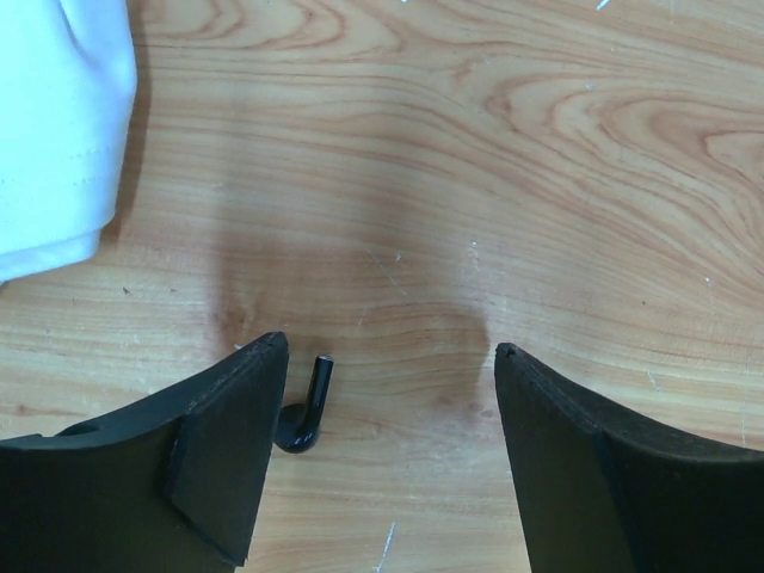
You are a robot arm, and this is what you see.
Input: Is the black earbud seen at x=301, y=418 on the gripper's right or left side?
Output: Left
Input: Estimate how far the cloth seen at x=67, y=56 sits to the left or right of the gripper tips. No need to be exact. Don't use digits.
Output: Left by three inches
Input: Question for the scene: gripper goes 2 inches ahead in its facing direction — is the cloth seen at x=67, y=56 still beyond it? (Y/N)
Output: N
